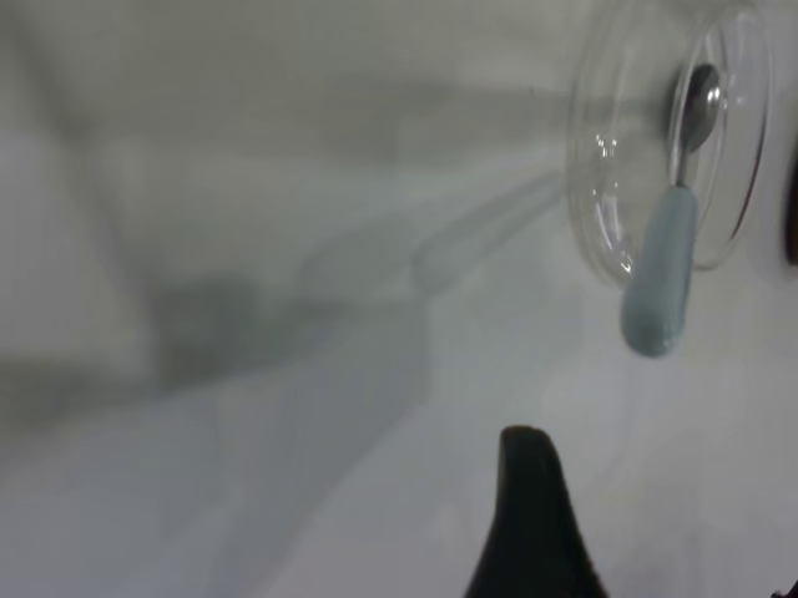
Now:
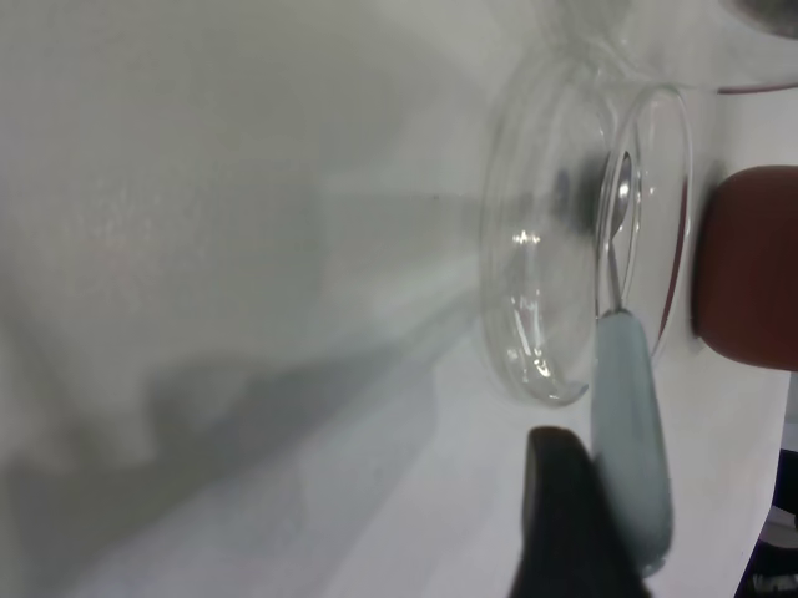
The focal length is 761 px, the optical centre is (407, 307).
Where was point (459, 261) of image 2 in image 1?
[548, 146]
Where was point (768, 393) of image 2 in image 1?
out of view
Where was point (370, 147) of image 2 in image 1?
[479, 43]
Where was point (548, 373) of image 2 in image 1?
[625, 260]
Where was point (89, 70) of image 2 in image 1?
out of view
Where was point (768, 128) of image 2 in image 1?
out of view
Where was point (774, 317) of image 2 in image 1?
out of view
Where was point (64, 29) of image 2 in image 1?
out of view
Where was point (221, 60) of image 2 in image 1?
out of view
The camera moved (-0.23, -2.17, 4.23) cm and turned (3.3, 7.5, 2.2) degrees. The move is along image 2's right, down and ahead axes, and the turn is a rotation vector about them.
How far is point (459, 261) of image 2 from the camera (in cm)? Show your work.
Same point in image 1: (548, 146)
Lens distortion: small
With the camera's turn undone = (548, 146) rotated by (-3.3, -7.5, -2.2) degrees = (441, 190)
Parallax in y = 190 - 261 = -71 px
Pixels from centre = 190 - 307 = -117 px
Depth = (focal length · move down - pixels from centre · move ahead) / parallax = (761 · (-2.17) - (-117) · 4.23) / (-71) = (-1651.37 - (-494.91)) / (-71) = -1156.46 / (-71) = 16.3 cm
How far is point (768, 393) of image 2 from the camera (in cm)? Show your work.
Same point in image 1: out of view, so can't triangulate
Depth by eye ≈ 63.2 cm
